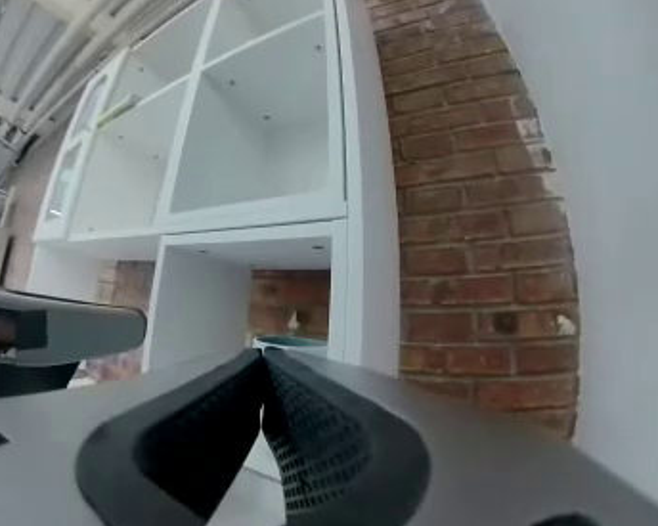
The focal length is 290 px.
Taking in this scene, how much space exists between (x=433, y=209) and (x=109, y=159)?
79.4cm

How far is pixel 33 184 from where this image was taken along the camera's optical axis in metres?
1.617

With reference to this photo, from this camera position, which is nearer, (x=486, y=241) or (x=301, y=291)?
(x=486, y=241)

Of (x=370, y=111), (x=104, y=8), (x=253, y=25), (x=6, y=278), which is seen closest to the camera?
(x=370, y=111)

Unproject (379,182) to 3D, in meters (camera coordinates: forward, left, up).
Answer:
(0.369, -0.068, 0.102)

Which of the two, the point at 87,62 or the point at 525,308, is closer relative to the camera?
the point at 525,308

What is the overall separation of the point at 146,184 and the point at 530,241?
0.929 meters

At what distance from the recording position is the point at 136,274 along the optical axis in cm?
83.0

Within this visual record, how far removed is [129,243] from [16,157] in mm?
3759

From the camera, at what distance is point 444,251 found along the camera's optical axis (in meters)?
0.528

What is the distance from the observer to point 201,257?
1.424 feet

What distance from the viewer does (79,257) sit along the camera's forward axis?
73.9cm

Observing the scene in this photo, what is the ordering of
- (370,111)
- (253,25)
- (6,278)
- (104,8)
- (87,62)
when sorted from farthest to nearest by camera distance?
(6,278)
(87,62)
(104,8)
(253,25)
(370,111)

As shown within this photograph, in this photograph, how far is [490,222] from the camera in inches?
19.92

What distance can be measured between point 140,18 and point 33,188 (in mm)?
1798

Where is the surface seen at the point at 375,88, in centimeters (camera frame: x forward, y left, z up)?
(43.9, -9.0, 28.9)

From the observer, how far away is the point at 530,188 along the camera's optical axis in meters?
0.486

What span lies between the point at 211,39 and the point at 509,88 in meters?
0.634

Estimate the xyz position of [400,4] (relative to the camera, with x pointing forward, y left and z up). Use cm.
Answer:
(62.9, -24.5, 71.1)

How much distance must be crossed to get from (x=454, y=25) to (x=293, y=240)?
0.718 m

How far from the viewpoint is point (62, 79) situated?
3.785 ft

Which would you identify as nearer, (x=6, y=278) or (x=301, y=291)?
(x=301, y=291)

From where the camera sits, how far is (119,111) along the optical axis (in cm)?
50.8
